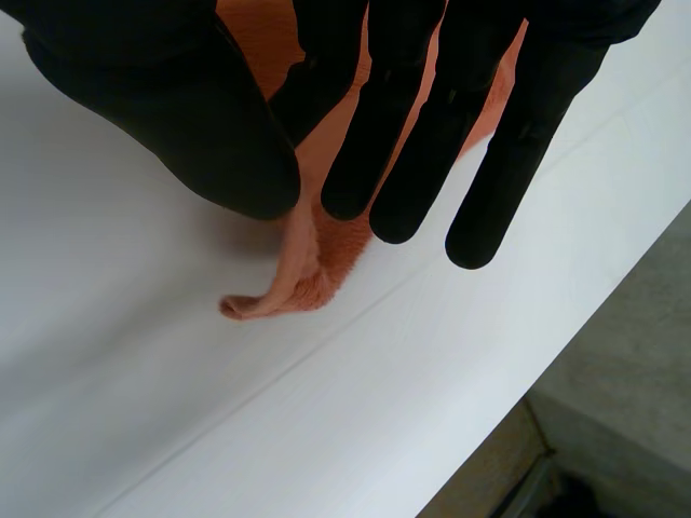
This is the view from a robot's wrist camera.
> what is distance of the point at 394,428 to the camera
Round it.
0.24m
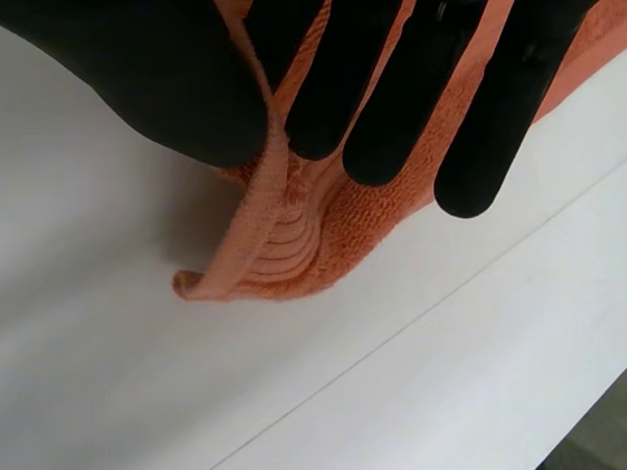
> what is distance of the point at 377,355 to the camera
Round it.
0.23m
